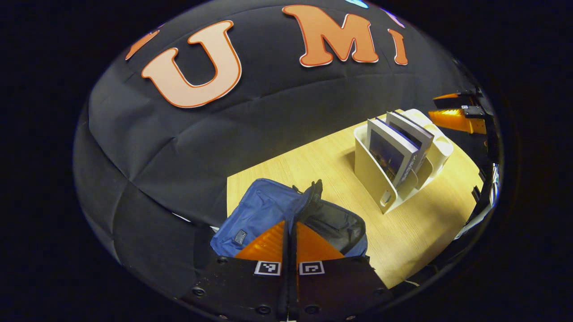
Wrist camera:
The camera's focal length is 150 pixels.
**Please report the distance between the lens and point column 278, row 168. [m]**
0.592 metres.

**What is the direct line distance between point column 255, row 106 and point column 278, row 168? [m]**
That's roughly 0.296 metres.

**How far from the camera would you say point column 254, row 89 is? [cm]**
About 36.9 centimetres from the camera.

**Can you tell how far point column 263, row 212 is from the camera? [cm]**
I'd say 36.5 centimetres.

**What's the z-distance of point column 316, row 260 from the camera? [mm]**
About 72 millimetres.

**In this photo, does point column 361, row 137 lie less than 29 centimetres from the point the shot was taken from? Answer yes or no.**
no

